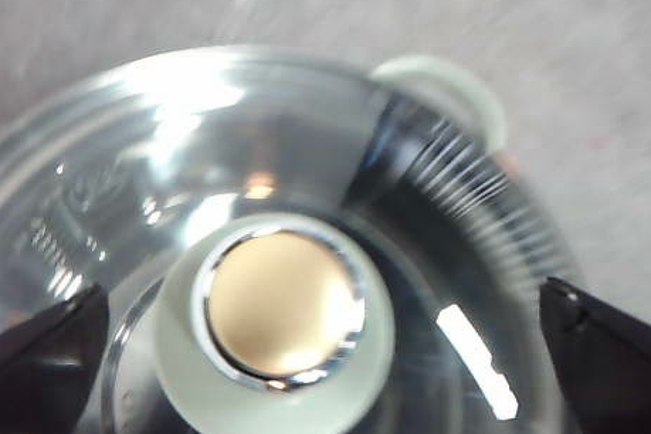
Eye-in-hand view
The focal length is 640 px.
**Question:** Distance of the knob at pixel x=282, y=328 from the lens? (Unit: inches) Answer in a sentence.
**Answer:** The knob at pixel x=282, y=328 sits 6.6 in from the camera.

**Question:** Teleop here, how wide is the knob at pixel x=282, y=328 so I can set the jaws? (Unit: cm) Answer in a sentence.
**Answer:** Width-wise, the knob at pixel x=282, y=328 comes in at 6.8 cm.

